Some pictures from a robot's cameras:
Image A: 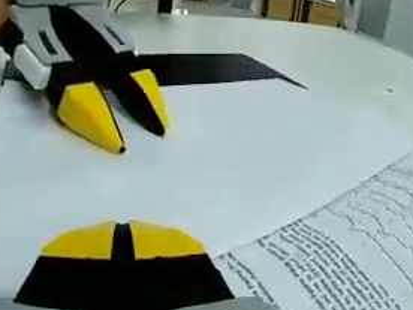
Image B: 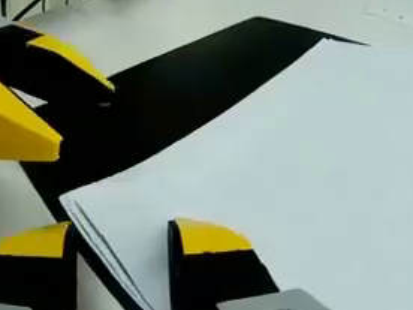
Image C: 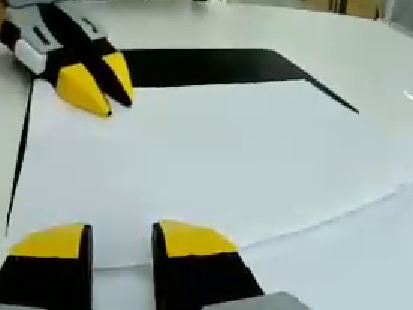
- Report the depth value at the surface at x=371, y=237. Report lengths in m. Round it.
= 0.17
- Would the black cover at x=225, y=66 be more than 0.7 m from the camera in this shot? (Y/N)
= N
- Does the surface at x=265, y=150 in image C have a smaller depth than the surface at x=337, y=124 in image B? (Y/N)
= N
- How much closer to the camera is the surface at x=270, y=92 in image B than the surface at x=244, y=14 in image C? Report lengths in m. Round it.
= 0.42
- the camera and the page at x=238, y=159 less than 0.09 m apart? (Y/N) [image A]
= N
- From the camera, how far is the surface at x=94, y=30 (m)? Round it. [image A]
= 0.22
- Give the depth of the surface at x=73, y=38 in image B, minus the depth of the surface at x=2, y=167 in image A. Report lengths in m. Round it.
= 0.19
